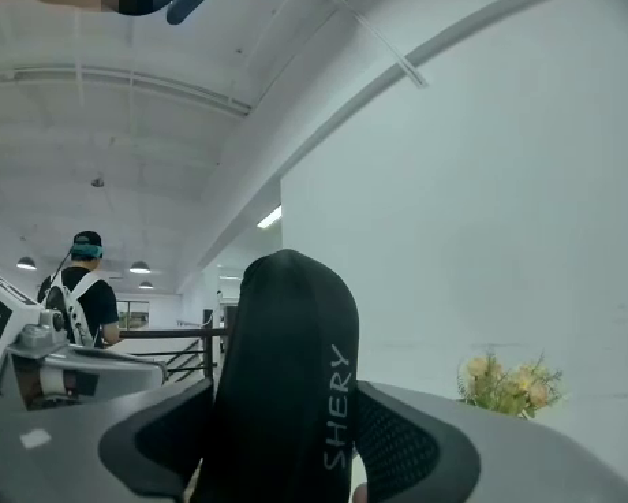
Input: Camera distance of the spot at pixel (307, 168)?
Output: roughly 118.7 centimetres
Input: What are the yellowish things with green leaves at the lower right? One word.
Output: Flowers
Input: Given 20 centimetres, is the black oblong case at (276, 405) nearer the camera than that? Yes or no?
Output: yes
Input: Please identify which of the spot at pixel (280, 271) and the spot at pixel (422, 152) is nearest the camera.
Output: the spot at pixel (280, 271)
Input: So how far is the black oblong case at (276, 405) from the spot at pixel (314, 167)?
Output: roughly 118.9 centimetres
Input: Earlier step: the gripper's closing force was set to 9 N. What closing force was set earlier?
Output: 9 N
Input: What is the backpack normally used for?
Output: Carrying belongings on the back
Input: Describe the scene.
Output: A gripper holds a black case with writing on it in a bright indoor space with white walls. On the left, a person in a cap and dark shirt stands near a dark railing, with lamps hanging from the ceiling. A bunch of yellowish flowers is at the lower right.
